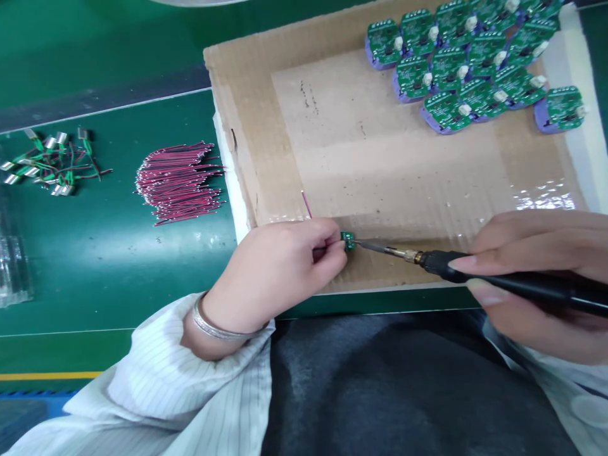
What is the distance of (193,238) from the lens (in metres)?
0.234

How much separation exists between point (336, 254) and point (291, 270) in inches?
1.89

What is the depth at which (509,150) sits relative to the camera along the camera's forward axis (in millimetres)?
180

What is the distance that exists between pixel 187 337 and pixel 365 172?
9.14 inches

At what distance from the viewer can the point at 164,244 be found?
240 mm

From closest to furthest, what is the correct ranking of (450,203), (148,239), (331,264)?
(331,264)
(450,203)
(148,239)

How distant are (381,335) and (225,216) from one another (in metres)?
0.233

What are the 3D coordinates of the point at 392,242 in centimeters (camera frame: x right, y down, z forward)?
(8.8, 1.9, 19.6)

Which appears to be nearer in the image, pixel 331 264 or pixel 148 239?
pixel 331 264

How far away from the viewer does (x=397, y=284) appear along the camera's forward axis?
19.6 cm

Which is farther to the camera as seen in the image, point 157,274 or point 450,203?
point 157,274

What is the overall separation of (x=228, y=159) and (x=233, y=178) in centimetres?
2.9

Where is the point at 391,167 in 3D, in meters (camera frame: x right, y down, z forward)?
(0.088, -0.080, 0.194)

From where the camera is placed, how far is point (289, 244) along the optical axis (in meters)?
0.130

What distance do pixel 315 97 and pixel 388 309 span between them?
0.304 metres

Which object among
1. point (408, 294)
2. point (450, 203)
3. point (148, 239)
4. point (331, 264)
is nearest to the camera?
point (331, 264)

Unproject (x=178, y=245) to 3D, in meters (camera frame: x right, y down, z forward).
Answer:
(-0.149, 0.027, 0.237)

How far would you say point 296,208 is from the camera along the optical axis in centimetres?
20.8

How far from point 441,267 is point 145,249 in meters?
0.304

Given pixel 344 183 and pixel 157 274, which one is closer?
pixel 344 183

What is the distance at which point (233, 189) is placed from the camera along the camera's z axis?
0.219 meters

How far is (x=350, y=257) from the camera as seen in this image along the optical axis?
0.200 metres

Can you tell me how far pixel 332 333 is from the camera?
175 mm
